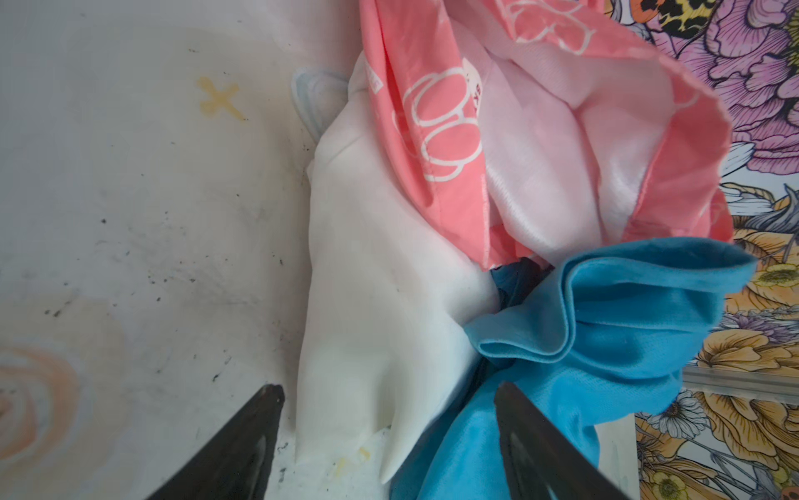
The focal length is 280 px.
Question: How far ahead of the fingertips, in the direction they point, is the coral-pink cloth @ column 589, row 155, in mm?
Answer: 98 millimeters

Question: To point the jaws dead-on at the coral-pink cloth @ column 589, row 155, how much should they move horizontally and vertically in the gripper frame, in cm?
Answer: right by 11.4 centimeters; up by 5.7 centimeters

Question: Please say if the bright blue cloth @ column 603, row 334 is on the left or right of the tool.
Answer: right

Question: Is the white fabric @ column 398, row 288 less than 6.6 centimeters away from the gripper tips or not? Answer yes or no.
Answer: yes

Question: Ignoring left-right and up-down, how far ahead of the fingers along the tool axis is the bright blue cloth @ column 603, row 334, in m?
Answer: 0.046 meters

